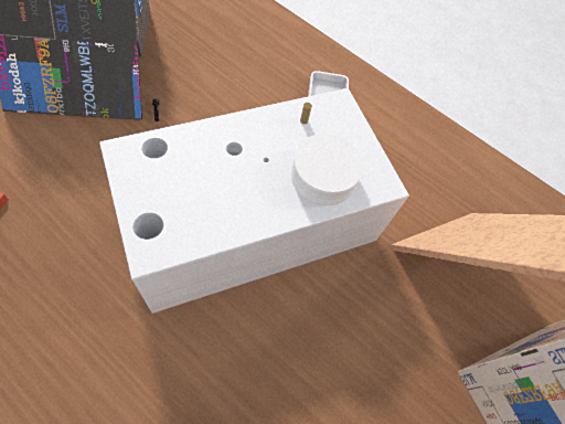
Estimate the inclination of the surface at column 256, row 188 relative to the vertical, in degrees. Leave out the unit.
90

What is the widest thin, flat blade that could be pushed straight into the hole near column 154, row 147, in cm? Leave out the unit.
1.6

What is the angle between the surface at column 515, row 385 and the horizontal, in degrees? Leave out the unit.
90

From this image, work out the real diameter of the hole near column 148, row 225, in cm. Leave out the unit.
1.8

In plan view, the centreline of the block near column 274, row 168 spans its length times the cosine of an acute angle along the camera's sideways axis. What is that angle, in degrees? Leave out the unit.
21

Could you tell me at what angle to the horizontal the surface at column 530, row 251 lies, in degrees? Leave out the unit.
60

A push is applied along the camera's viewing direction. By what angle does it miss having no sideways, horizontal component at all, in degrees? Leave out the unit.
29

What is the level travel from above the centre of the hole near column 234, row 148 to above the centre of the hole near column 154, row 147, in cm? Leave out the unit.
5.1

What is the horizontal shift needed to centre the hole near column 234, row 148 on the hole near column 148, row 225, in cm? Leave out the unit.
7.5

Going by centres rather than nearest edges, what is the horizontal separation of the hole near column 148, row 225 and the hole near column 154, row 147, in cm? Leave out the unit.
5.5

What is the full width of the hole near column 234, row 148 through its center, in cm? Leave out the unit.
1.1

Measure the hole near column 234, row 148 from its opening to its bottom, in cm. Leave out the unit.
1.1

